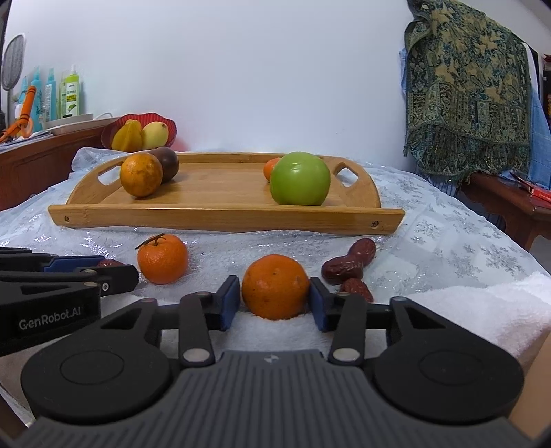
If this photo were mirrored by mistake, on which side of the dark fruit at <165, 154> would the green fruit at <301, 177> appear, right or left?
A: right
B: left
B
Suppose you trimmed away the right half of the picture. Would most of the dark fruit at <165, 154> remain?
A: yes
B: no
A
